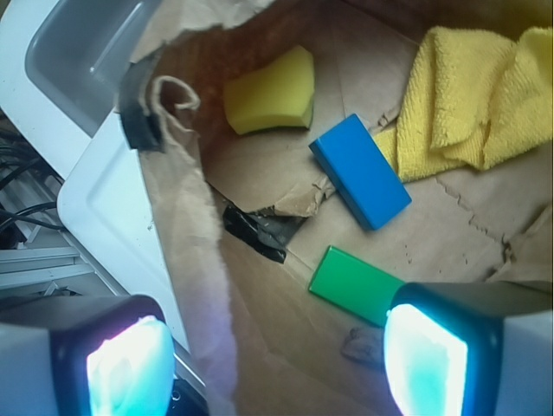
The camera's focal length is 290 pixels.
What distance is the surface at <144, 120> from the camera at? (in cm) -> 6.8 centimetres
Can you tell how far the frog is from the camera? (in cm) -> I can't see the frog here.
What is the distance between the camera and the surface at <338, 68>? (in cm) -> 18.1 centimetres
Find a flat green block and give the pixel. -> <355, 287>
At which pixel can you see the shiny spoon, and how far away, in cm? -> I can't find the shiny spoon in this picture.
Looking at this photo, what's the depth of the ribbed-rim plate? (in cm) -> I can't tell, because I don't see any ribbed-rim plate.
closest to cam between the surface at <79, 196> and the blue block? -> the blue block
